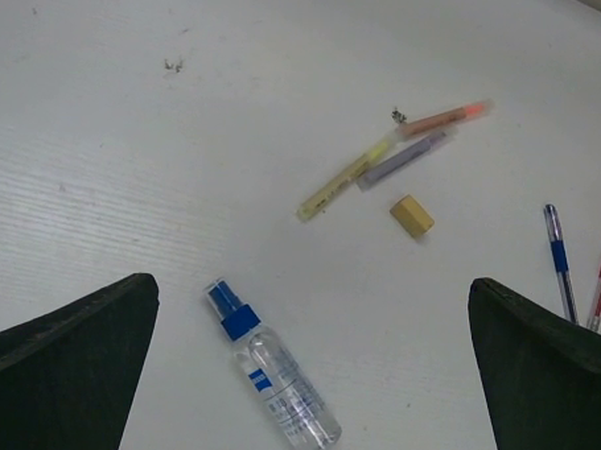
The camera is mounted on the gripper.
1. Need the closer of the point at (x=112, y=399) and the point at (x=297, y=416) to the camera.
the point at (x=112, y=399)
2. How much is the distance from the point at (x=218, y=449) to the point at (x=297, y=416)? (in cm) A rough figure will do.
6 cm
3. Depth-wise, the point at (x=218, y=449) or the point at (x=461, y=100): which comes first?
the point at (x=218, y=449)
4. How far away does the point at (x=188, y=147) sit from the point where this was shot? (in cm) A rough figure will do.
39 cm
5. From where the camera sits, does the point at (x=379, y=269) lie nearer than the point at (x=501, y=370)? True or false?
false
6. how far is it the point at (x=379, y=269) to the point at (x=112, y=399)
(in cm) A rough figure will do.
30 cm
